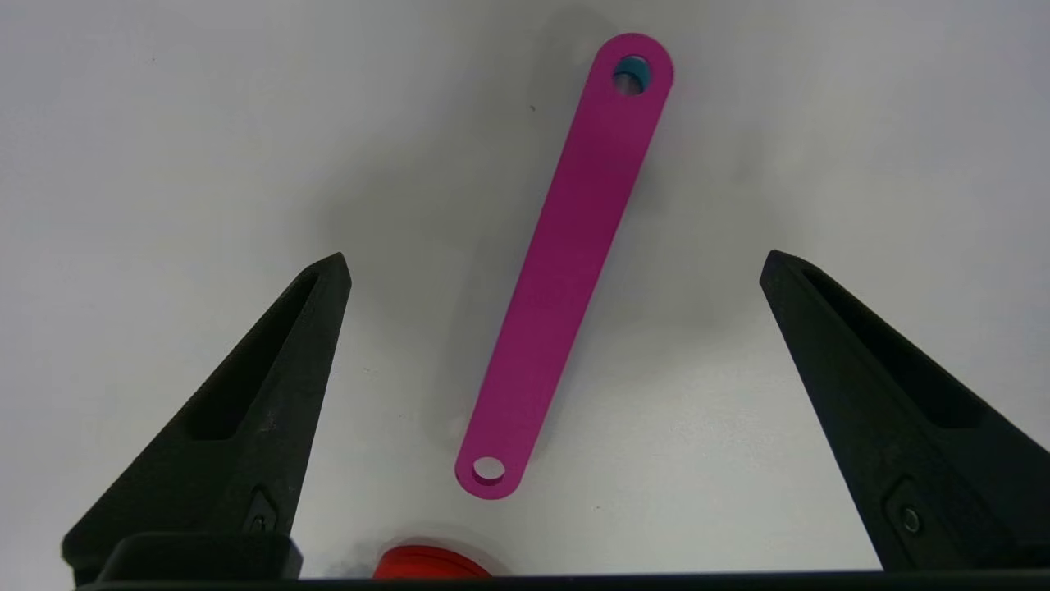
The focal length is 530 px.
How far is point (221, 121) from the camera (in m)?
0.148
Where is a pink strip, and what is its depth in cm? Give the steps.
Location: (614, 124)
Endpoints: (473, 494), (646, 36)
Size in pixels = sqrt((646 - 473)^2 + (494 - 36)^2) = 490 px
Actual size ≈ 13.0 cm
Distance from the camera = focal length * actual size / size in pixels = 530 * 13.0 / 490 = 14.1 cm
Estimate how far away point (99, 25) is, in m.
0.144
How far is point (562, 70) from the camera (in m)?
0.140
